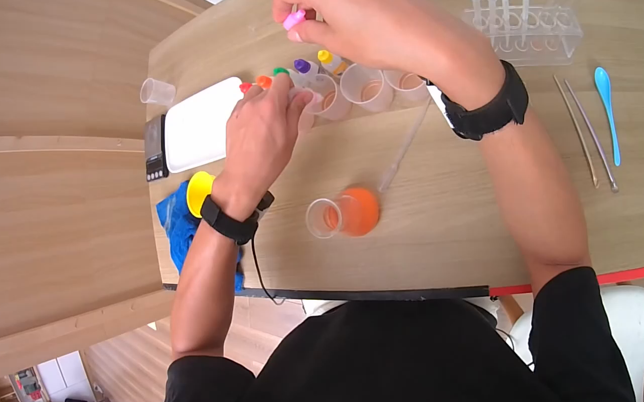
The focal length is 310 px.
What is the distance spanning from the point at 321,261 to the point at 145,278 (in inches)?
23.17

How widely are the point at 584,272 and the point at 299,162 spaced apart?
15.45 inches

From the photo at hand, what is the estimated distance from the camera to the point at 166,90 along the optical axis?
1.872 feet

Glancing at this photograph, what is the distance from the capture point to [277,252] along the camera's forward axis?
473 millimetres

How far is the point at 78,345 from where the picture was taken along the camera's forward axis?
57.7 cm

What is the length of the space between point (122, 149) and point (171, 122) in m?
0.335

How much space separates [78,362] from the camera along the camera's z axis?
7.551ft

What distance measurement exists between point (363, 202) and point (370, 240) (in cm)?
5.6

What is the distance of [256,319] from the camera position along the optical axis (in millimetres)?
1418

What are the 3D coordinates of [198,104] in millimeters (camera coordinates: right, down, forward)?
(-224, -179, 512)

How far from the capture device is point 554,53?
0.906ft

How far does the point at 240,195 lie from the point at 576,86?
42.8cm

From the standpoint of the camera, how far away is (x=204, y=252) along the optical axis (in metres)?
0.321

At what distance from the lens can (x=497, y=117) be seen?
6.76 inches

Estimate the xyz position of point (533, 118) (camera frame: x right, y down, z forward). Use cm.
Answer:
(15.5, -6.4, 18.2)

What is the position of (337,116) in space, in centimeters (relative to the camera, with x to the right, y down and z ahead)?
(2.1, -11.9, 42.1)

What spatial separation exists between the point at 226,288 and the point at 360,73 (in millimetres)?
331

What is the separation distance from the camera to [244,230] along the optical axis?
32.3cm
